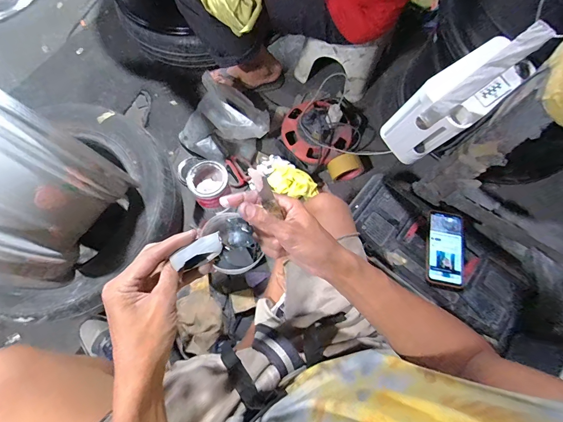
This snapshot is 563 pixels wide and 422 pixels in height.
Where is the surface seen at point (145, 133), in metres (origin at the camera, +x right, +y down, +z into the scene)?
(-0.354, -0.202, 0.789)

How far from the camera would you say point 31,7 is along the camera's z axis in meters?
1.116

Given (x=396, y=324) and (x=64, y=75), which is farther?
(x=64, y=75)

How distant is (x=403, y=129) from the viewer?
58.9 cm

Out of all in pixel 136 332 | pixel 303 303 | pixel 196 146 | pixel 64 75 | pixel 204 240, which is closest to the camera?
pixel 136 332

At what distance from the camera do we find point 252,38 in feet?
2.599

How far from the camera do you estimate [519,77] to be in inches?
20.78

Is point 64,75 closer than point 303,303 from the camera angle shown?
No

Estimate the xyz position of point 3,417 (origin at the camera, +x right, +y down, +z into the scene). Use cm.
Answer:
(-28.5, 21.1, 31.2)

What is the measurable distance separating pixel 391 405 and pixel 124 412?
0.240 m

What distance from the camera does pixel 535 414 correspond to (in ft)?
0.789

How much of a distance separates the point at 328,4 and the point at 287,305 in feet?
2.129

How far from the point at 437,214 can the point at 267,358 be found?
19.37 inches

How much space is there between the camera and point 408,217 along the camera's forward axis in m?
0.711

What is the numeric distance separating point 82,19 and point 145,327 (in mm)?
1289

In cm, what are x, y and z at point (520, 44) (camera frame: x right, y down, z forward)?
(32.9, -23.0, 43.6)

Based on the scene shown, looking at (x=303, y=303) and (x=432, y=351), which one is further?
(x=303, y=303)

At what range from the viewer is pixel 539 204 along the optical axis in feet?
3.448

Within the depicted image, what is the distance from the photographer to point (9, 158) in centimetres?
43.0

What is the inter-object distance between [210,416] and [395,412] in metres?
0.233

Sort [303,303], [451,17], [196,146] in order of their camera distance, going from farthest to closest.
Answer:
[196,146]
[451,17]
[303,303]

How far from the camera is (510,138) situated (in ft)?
1.660

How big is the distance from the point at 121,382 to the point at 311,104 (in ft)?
2.692
